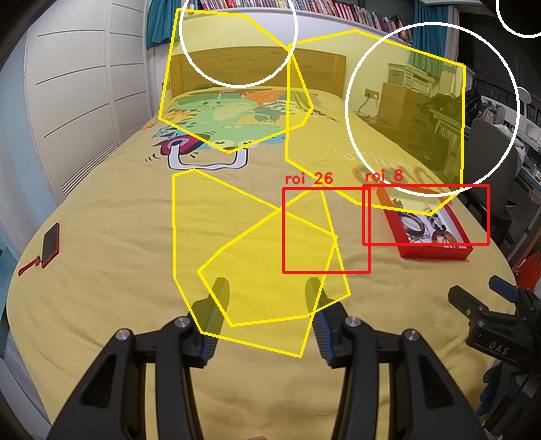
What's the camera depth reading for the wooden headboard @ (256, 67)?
1390 millimeters
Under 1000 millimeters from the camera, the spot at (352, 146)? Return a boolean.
true
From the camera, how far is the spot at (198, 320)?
78 millimeters
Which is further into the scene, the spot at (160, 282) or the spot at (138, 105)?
the spot at (138, 105)
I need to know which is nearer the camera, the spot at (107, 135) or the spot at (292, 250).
the spot at (292, 250)
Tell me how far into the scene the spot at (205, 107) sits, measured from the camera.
1124 millimeters
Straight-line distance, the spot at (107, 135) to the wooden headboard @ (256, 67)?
1308 millimeters
